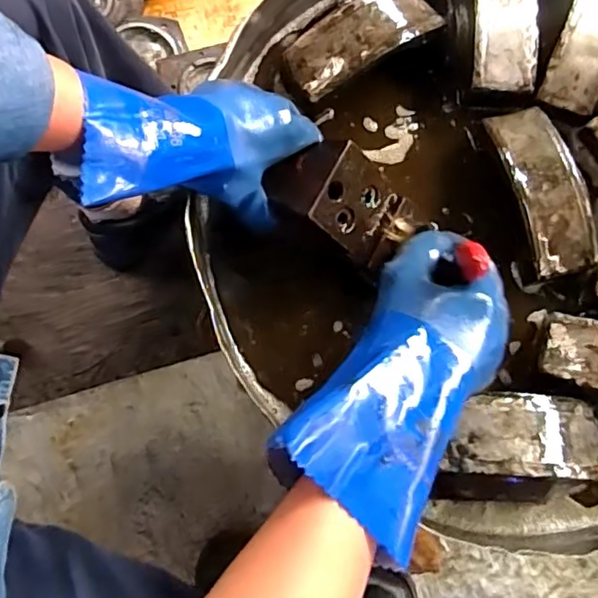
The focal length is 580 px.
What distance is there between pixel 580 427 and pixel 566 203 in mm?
186

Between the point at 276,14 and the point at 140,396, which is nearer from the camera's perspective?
the point at 276,14

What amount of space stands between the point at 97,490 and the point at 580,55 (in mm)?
789

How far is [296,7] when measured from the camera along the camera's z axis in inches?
22.71

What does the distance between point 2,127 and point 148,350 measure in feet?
1.83

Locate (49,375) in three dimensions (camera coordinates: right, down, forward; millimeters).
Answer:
(-358, 103, 862)

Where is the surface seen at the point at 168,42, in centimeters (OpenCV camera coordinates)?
(-21.9, -43.5, 92.5)

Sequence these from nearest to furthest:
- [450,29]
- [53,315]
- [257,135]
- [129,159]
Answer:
1. [129,159]
2. [257,135]
3. [450,29]
4. [53,315]

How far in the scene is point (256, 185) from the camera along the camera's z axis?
0.47 meters

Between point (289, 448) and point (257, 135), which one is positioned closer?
point (289, 448)

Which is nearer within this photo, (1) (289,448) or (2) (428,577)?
(1) (289,448)

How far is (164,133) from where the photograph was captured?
1.315 ft

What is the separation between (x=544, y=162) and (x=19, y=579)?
0.52 meters

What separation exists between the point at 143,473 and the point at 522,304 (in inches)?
21.98

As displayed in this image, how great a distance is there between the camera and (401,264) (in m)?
0.40

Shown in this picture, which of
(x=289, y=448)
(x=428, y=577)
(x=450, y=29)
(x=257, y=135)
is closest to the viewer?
(x=289, y=448)

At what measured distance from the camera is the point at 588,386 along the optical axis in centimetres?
47.6

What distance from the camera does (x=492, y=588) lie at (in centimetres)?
79.0

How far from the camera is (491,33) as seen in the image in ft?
1.69

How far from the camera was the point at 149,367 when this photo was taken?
2.790ft

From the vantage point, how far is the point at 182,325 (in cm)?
86.0

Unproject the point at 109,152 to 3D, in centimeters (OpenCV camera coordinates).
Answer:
(-12.6, -10.0, 37.8)
